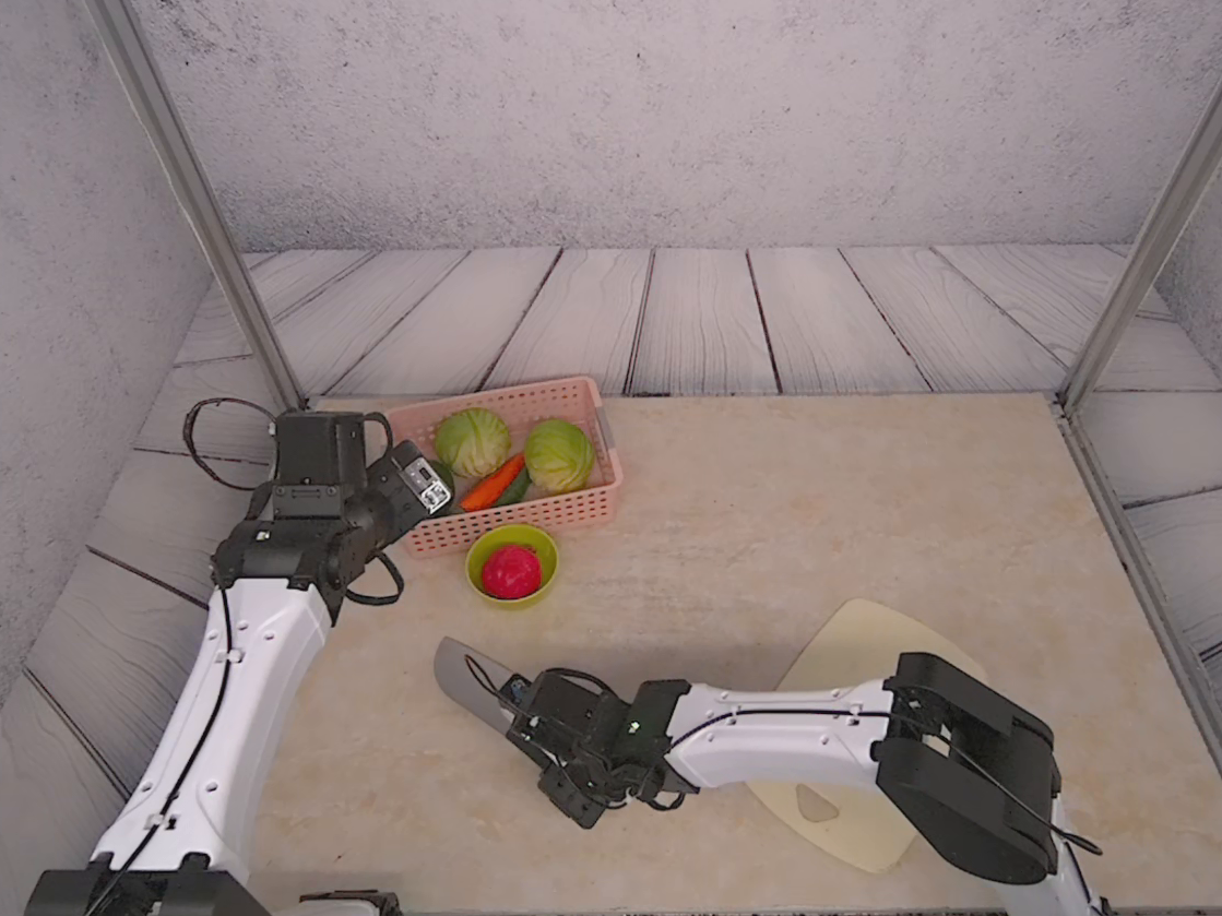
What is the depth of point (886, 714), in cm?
51.2
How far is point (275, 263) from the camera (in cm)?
109.3
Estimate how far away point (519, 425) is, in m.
1.174
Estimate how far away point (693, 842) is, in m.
0.834
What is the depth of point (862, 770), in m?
0.505
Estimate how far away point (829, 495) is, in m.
1.131
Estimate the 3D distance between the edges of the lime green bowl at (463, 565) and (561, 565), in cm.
11.7
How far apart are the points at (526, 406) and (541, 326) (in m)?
0.117
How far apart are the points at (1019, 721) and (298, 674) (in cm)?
45.5
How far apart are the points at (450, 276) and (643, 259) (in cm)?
26.2
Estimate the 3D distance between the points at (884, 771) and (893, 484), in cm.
70.4
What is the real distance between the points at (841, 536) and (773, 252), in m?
0.383
